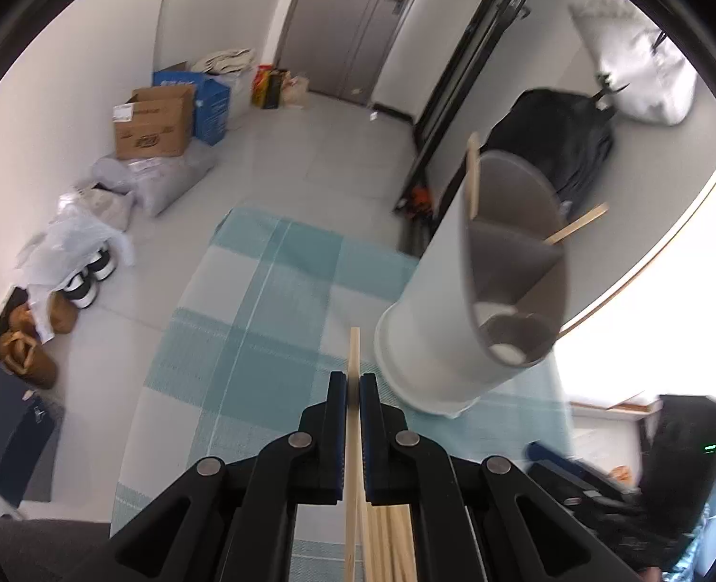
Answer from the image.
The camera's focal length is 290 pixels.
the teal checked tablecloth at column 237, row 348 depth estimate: 207 mm
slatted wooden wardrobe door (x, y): Slatted wooden wardrobe door not visible
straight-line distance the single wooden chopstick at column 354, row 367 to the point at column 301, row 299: 141 mm
